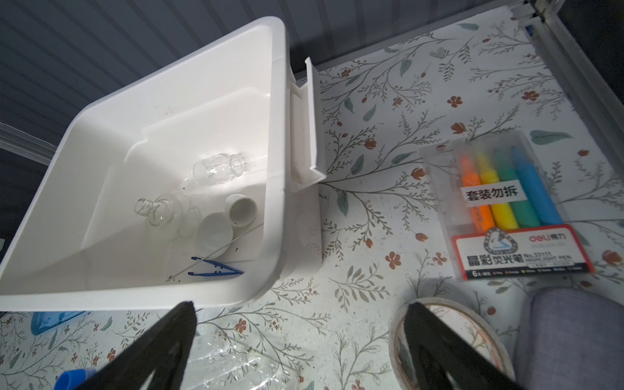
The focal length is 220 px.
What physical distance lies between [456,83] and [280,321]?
0.374m

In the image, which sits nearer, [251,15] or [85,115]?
[85,115]

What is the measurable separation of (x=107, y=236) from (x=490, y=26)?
1.980 feet

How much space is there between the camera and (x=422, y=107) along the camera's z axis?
0.993 feet

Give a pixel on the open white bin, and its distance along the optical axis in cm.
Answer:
[273, 169], 13.9 cm

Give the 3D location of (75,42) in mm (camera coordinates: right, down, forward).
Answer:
(-414, -254, 402)

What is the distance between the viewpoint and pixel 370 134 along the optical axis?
1.045ft

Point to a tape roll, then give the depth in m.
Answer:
(497, 345), 0.178 m

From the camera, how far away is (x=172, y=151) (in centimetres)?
37.5

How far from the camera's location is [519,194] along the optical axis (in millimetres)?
213

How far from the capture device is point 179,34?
0.390m

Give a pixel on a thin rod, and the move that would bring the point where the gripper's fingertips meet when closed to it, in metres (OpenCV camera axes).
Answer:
(219, 251), offset (-0.120, 0.037, 0.236)

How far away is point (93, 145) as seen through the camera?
310 mm

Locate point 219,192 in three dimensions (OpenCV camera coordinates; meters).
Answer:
(-0.141, 0.005, 0.383)

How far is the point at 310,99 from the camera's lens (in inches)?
6.22

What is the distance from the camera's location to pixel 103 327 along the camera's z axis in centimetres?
37.4

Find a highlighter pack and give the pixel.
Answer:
(506, 202)

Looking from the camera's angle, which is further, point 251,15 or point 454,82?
point 251,15

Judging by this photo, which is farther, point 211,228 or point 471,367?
point 211,228

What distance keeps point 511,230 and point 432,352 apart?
19.7 cm

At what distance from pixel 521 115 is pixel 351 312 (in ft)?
0.948
